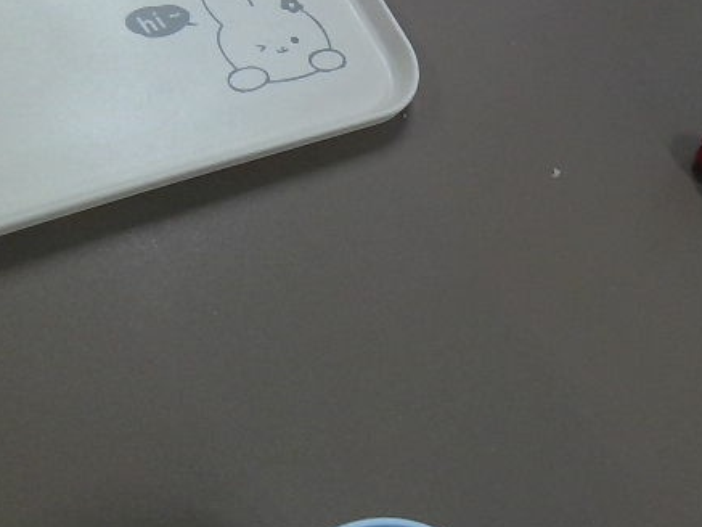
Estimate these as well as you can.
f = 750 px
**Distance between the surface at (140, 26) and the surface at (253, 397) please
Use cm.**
roughly 17 centimetres

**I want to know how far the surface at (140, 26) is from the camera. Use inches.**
Roughly 13 inches.

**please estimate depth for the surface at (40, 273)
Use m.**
The surface at (40, 273) sits about 0.27 metres away.

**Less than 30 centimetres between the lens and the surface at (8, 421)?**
yes

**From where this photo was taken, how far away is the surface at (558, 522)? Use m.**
Roughly 0.29 metres from the viewpoint.

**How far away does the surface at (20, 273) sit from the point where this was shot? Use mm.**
268 millimetres from the camera.

